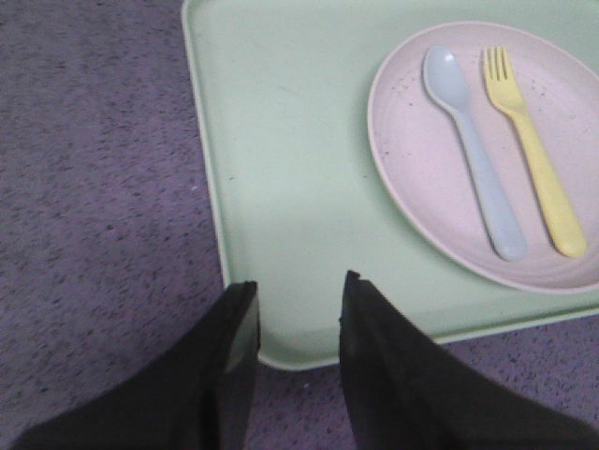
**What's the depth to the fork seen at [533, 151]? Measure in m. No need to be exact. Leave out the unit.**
0.32

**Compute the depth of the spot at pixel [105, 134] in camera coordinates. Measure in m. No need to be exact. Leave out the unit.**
0.28

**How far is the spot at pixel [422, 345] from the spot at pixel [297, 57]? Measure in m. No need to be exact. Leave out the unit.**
0.27

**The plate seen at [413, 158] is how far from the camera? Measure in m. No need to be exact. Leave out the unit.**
0.31

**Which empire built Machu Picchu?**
Machu Picchu was built by the Inca Empire.

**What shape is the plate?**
The plate is round.

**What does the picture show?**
A gripper is above a pale green tray holding a pink plate with a blue spoon and a yellow fork, on a dark speckled surface.

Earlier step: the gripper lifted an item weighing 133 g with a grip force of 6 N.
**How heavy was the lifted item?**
The lifted item weighed 133 g.

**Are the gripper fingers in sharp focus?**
No, they look blurry.

